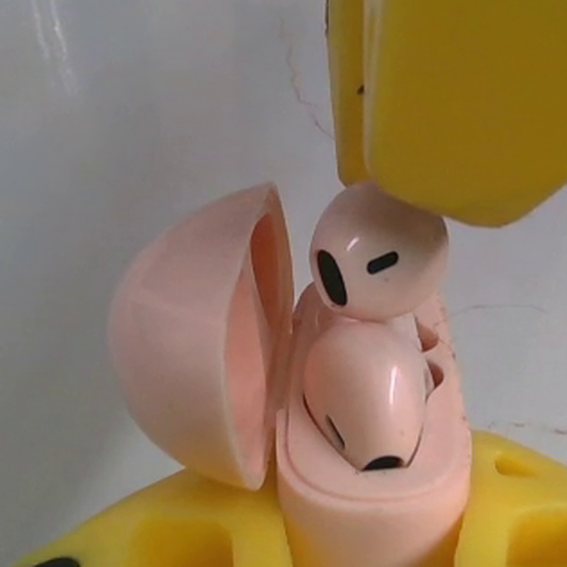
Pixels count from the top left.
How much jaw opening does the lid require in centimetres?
2.0 cm.
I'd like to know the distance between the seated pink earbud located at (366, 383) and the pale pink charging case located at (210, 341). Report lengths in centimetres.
1.6 cm.
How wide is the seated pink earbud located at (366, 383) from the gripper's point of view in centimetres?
1.3 cm.
